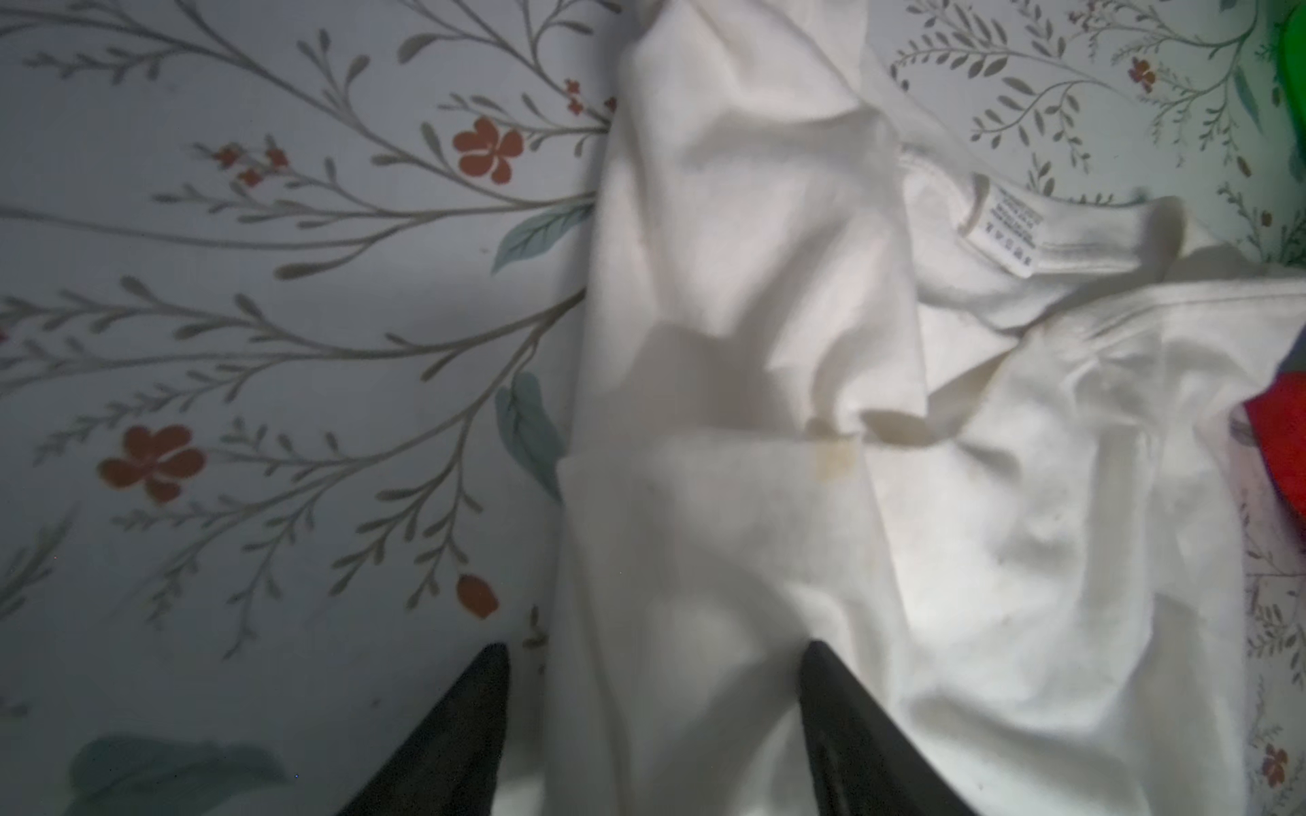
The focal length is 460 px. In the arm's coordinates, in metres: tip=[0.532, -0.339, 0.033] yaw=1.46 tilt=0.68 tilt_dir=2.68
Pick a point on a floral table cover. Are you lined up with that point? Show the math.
Floral table cover: pixel (296, 188)
Going straight down, the gripper lands at: (650, 673)
Gap right in the picture: about -0.076 m
Gap up in the picture: about 0.095 m
Picture right, in the arm's axes = (cos(yaw), sin(yaw)) = (cos(1.46), sin(1.46)) = (0.111, 0.994)
Picture up, in the arm's axes = (-sin(yaw), cos(yaw)) = (-0.994, 0.111)
Move = gap right * picture right + gap up * picture up = -0.076 * (0.111, 0.994) + 0.095 * (-0.994, 0.111) = (-0.103, -0.065) m
Target = tip + move = (0.532, -0.339) + (-0.103, -0.065) = (0.429, -0.404) m
Distance to move = sqrt((-0.103)^2 + (-0.065)^2) = 0.122 m
Lined up (within 0.02 m)? 0.122 >= 0.02, so no
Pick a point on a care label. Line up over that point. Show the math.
Care label: pixel (1004, 233)
Going straight down, the gripper lands at: (650, 673)
Gap right in the picture: about 0.125 m
Gap up in the picture: about 0.113 m
Picture right, in the arm's axes = (cos(yaw), sin(yaw)) = (cos(1.46), sin(1.46)) = (0.111, 0.994)
Picture up, in the arm's axes = (-sin(yaw), cos(yaw)) = (-0.994, 0.111)
Move = gap right * picture right + gap up * picture up = 0.125 * (0.111, 0.994) + 0.113 * (-0.994, 0.111) = (-0.098, 0.137) m
Target = tip + move = (0.532, -0.339) + (-0.098, 0.137) = (0.434, -0.202) m
Distance to move = sqrt((-0.098)^2 + 0.137^2) = 0.168 m
Already lined up (within 0.02 m)? 0.168 >= 0.02, so no
